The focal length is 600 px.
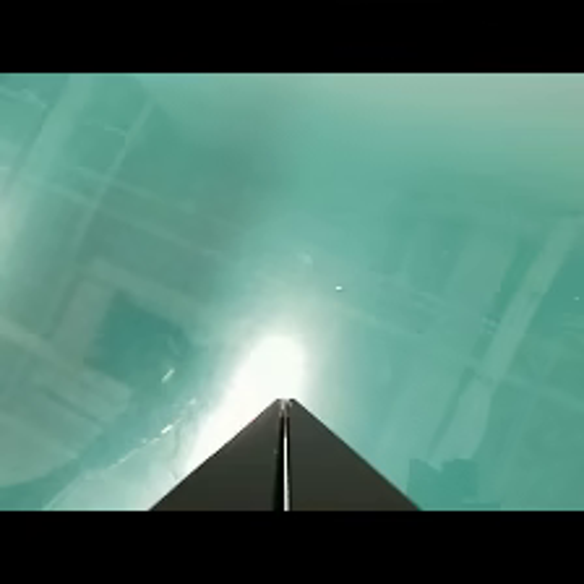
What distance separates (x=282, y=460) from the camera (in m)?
0.148

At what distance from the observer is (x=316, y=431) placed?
142mm

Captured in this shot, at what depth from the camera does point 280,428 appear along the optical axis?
0.478 ft

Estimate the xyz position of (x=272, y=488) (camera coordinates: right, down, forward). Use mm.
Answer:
(4, 37, 134)

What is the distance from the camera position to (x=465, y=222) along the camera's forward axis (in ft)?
1.287

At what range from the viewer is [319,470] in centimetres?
12.0

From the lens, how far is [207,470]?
0.119 metres

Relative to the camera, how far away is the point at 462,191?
0.398 m

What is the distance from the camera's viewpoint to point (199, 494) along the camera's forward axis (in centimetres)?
11.1

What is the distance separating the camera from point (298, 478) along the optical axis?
0.424 feet
